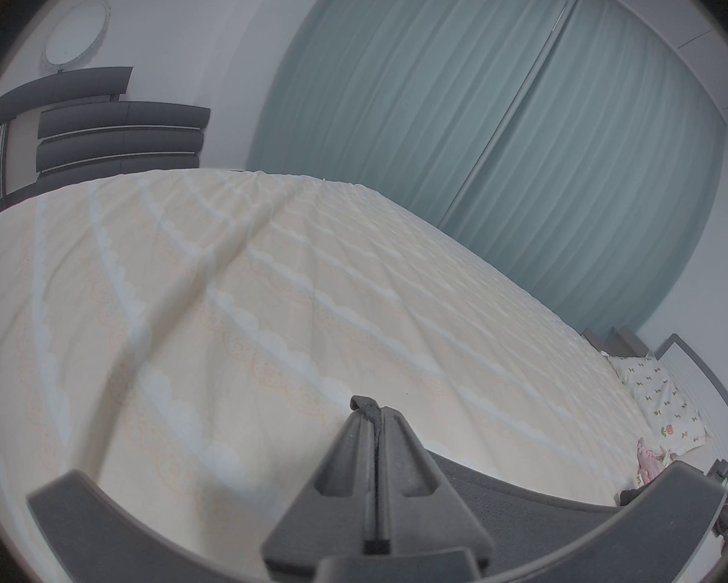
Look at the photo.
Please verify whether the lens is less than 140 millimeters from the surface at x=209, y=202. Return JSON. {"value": false}
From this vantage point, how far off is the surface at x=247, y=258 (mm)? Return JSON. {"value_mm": 209}
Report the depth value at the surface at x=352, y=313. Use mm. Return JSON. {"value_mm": 211}
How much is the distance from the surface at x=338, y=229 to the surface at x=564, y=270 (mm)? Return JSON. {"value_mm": 1394}
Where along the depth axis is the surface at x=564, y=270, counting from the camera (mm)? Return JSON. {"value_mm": 998}
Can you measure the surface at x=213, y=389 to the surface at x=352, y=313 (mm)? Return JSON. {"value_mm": 136}
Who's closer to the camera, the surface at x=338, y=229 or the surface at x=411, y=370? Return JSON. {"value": "surface at x=411, y=370"}
